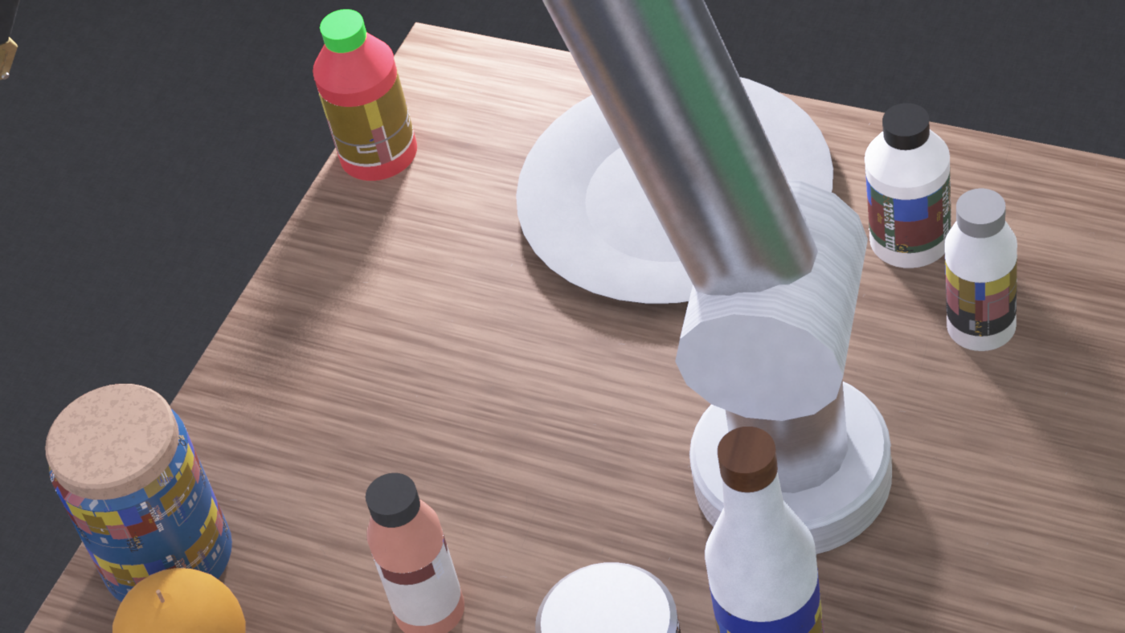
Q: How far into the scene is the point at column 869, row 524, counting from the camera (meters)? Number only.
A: 1.41
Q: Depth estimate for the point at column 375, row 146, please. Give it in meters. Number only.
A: 1.64
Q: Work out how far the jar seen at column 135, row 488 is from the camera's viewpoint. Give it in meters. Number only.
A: 1.36
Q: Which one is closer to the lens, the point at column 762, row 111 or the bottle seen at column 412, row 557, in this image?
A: bottle seen at column 412, row 557
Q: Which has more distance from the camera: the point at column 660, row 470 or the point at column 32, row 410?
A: point at column 32, row 410
